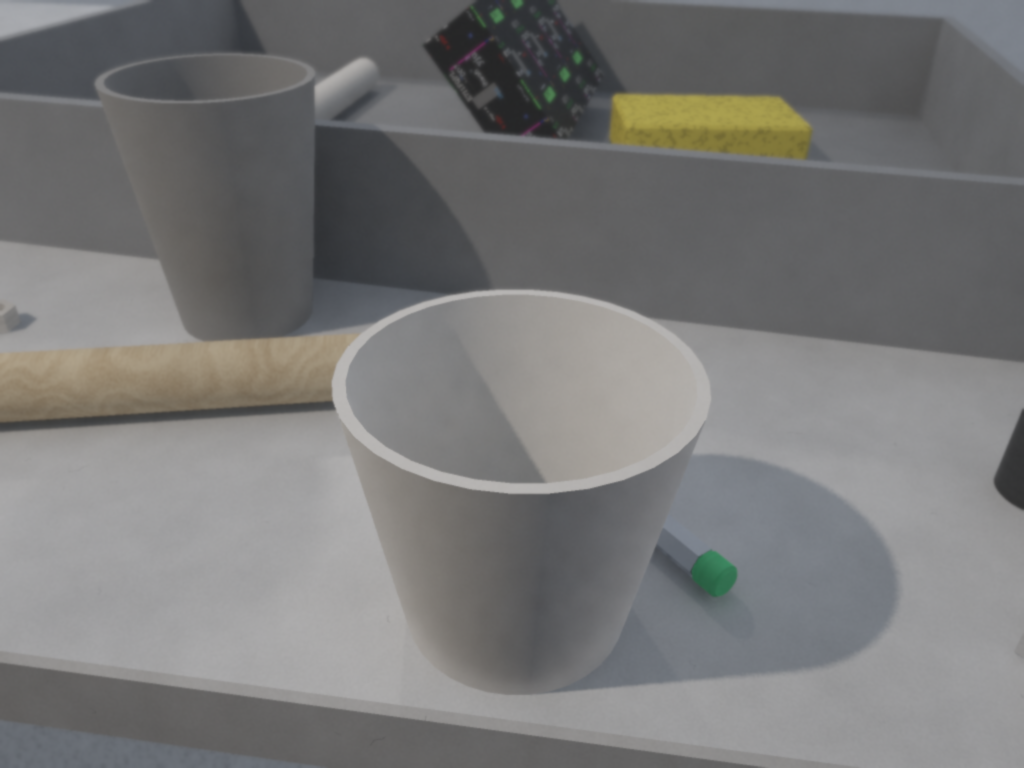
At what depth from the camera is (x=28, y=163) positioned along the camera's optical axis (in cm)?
41.5

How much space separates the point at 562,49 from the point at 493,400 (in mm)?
432

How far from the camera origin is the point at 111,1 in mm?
3722

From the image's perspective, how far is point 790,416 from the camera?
1.052 ft

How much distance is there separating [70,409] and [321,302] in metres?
0.124

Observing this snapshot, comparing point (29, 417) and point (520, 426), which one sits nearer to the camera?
point (520, 426)

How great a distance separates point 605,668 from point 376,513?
0.077 metres

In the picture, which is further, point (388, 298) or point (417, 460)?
point (388, 298)

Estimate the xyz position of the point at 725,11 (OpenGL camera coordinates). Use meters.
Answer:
(0.167, 0.292, -0.665)

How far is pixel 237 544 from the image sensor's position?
0.845ft

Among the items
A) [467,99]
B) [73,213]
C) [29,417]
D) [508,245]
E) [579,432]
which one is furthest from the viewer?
[467,99]

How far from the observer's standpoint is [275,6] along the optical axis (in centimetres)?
74.1

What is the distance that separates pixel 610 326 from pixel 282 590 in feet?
0.391

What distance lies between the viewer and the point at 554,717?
209 mm

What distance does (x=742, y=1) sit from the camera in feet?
11.132

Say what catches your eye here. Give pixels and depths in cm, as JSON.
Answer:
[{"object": "box", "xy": [517, 67], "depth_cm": 50.3}]

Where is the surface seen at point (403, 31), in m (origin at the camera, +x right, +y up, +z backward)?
(-0.093, 0.303, -0.728)

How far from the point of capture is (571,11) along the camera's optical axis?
2.264ft
